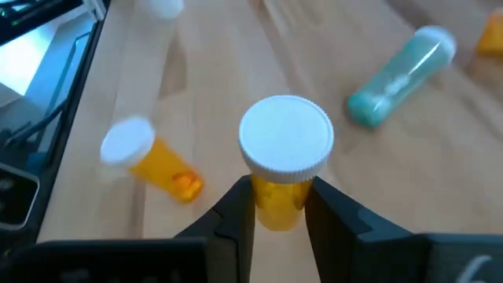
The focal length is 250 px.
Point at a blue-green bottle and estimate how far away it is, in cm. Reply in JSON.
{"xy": [425, 56], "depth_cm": 14.2}
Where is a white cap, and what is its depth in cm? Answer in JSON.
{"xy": [285, 126], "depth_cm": 6.9}
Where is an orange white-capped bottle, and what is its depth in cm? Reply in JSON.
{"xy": [135, 150], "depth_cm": 11.7}
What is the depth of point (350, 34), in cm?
19.7
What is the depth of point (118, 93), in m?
0.260
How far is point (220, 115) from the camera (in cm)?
19.5
